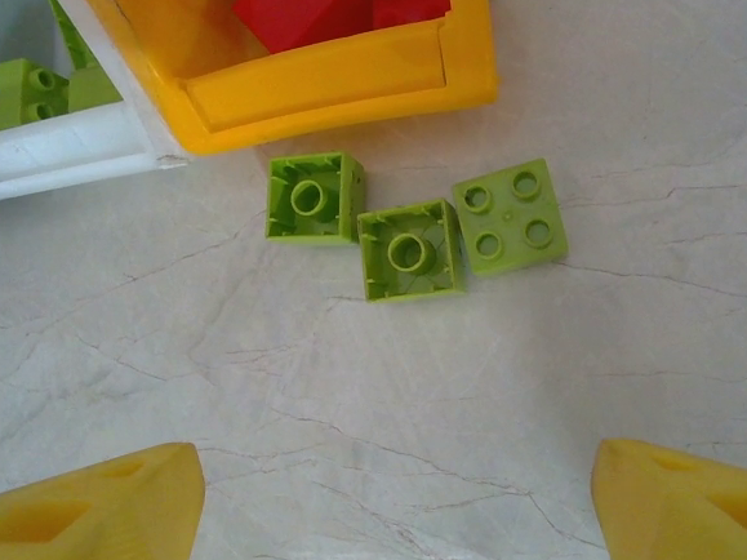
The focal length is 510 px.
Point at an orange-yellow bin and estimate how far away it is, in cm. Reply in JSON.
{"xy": [226, 94], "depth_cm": 17.7}
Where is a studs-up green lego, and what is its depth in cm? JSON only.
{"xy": [510, 210], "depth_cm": 16.5}
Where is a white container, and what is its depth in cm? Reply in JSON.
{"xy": [123, 138], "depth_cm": 19.9}
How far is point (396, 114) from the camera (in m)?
0.17
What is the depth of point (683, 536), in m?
0.07
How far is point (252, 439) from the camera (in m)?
0.21
